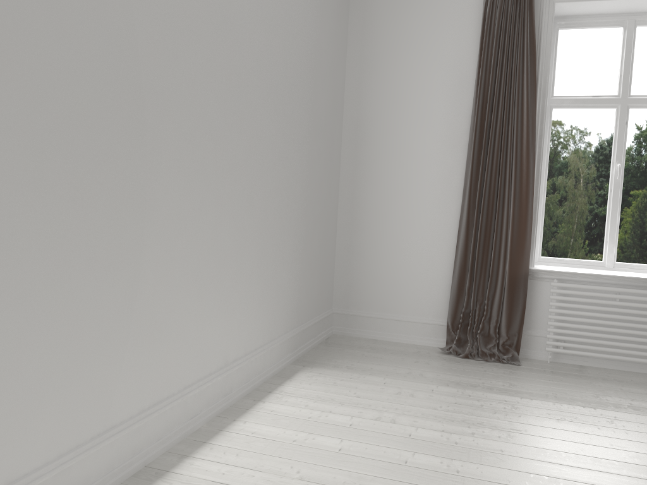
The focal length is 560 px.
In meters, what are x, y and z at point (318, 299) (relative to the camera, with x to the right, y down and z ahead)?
(-0.04, 0.43, 4.25)

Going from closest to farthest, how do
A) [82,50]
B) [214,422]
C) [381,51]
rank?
[82,50] → [214,422] → [381,51]

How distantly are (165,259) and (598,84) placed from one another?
3.64 meters

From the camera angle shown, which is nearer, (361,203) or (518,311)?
(518,311)

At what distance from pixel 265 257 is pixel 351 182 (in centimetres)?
155

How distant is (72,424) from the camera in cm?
181

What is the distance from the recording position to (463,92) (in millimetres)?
4251

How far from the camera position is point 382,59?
442cm

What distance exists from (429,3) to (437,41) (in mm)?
303

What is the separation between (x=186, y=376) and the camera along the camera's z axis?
97.3 inches

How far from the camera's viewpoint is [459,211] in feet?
14.1

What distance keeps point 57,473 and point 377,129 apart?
11.2 ft

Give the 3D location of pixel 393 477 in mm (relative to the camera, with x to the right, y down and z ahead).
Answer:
(277, 923, 2203)

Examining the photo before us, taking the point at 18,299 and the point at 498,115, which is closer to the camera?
the point at 18,299

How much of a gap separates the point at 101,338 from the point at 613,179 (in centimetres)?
387

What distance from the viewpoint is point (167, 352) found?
2318 mm

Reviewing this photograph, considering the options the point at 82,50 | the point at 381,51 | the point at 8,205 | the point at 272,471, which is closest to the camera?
the point at 8,205

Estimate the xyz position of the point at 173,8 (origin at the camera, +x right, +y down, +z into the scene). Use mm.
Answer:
(-584, -912, 2182)

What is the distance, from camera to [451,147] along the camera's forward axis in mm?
4295

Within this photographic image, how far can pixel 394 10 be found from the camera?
4377mm

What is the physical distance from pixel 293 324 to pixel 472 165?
175cm

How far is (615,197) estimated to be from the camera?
14.0 ft

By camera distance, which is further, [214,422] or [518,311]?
[518,311]
